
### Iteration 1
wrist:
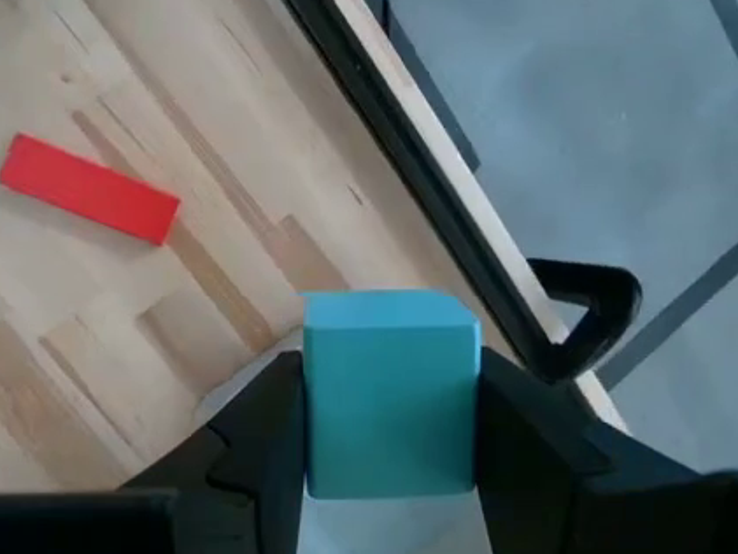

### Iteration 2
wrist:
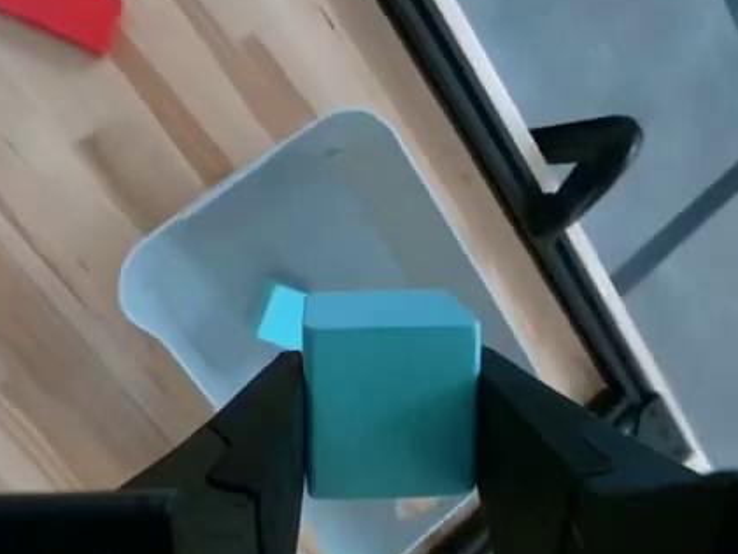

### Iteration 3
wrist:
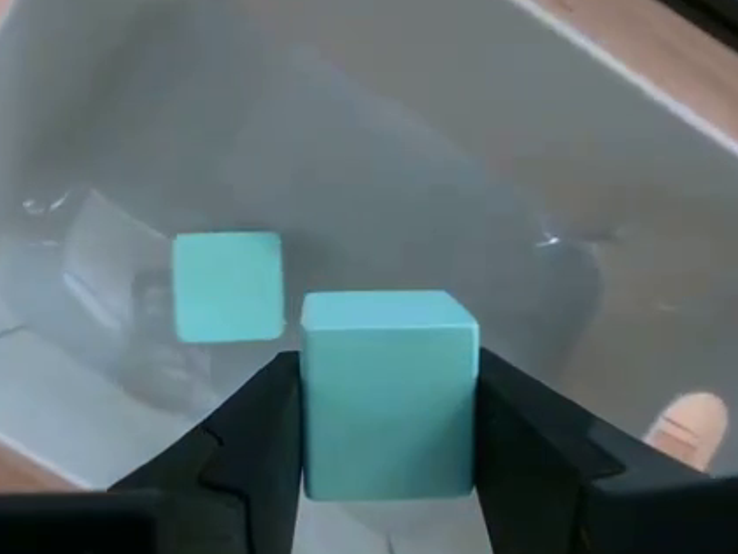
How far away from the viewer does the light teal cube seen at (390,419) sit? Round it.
Roughly 9 cm from the viewpoint.
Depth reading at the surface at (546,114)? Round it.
Maybe 14 cm.
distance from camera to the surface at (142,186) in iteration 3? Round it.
Close to 18 cm.
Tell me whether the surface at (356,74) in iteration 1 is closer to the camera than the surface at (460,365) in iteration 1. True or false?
False.
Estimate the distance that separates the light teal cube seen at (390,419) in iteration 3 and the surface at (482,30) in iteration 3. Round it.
Around 9 cm.
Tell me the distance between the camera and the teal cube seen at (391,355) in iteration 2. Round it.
The depth is 9 cm.
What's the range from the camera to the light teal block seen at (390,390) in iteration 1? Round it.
9 cm or so.
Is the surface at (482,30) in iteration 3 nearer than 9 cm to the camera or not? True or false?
False.
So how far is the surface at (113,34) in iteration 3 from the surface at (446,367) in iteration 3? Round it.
That's roughly 15 cm.
